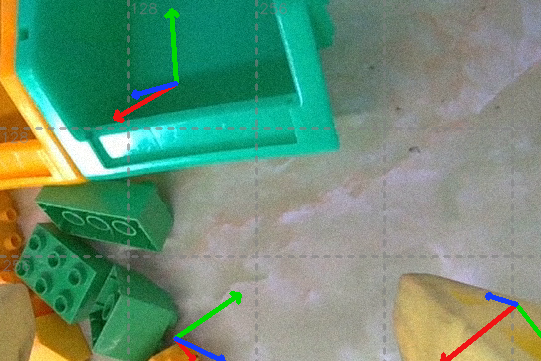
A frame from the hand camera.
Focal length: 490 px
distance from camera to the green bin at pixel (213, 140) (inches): 8.2
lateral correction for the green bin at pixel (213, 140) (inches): right by 0.1
